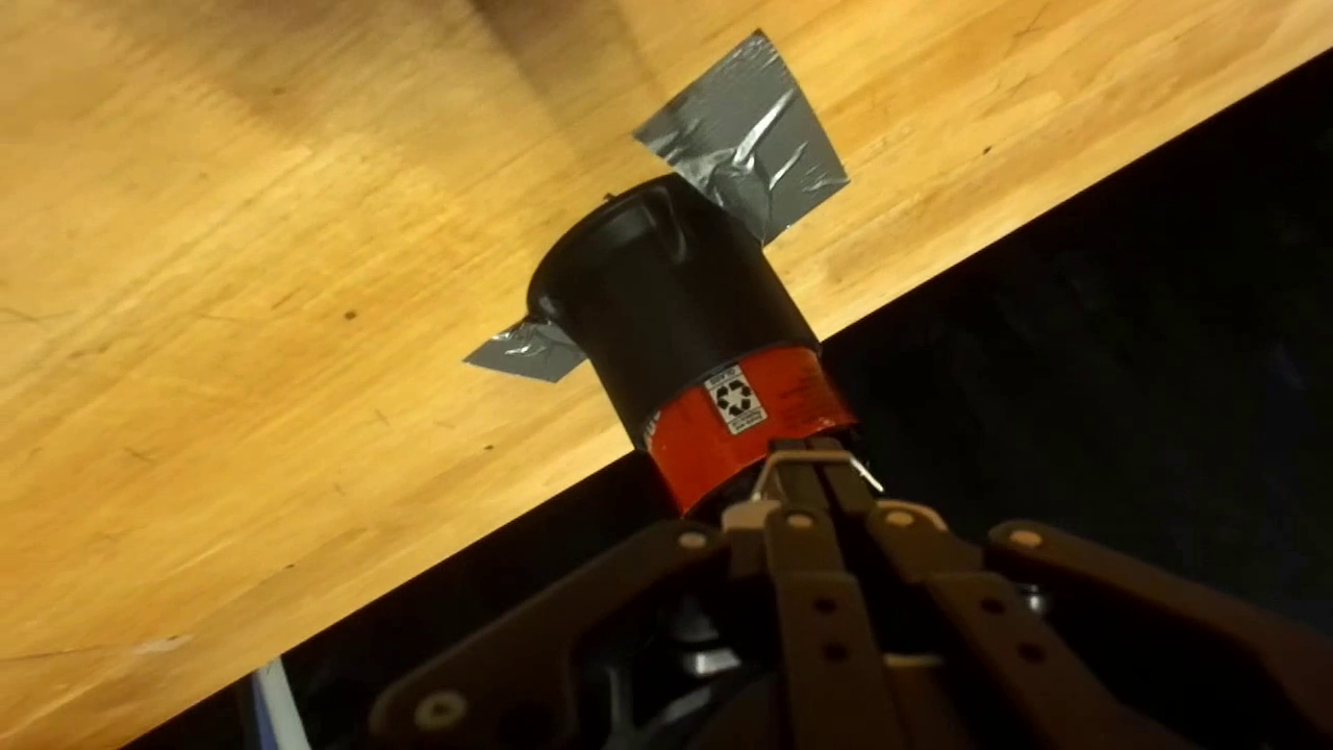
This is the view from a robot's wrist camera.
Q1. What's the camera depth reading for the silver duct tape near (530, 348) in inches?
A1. 12.9 in

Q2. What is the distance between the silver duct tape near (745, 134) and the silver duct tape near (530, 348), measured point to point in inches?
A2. 5.0 in

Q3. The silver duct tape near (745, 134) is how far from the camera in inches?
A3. 10.4 in

